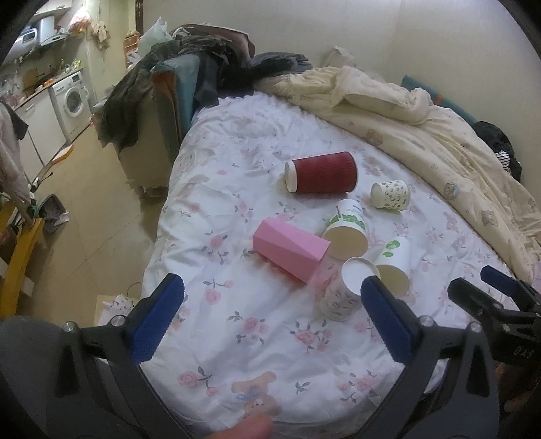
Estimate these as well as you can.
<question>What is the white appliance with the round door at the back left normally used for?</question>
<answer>Washing clothes</answer>
<question>I want the one farther from the camera, the pink faceted cup @ (290, 248) or the red ribbed cup @ (321, 177). Format: JSON</question>
<answer>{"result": "red ribbed cup"}</answer>
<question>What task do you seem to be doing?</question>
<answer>Probably picking up or gathering cups</answer>
<question>Depth ordering question: the floral bed sheet @ (237, 324) in front of the cream quilt @ (423, 118) relative to the camera? Format: JSON</question>
<answer>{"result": true}</answer>
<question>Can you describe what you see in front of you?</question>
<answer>Several cups, including pink, dark red and pale patterned ones, lie on a floral-sheeted bed in a cluttered room, with dark gripper fingers in the foreground.</answer>
